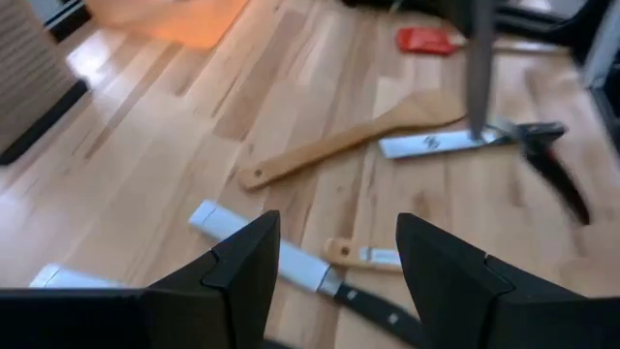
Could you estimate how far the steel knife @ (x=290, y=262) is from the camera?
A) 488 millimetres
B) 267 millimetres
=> B
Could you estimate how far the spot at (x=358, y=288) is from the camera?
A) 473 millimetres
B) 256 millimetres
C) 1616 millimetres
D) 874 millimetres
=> B
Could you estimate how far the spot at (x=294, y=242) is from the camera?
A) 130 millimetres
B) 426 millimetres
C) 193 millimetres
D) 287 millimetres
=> D
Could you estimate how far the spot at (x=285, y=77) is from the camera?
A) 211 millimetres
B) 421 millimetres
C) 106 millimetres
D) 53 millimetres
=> B
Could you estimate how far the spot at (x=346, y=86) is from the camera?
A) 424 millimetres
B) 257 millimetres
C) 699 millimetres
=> A
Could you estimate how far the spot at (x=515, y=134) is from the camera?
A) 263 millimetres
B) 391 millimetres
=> B
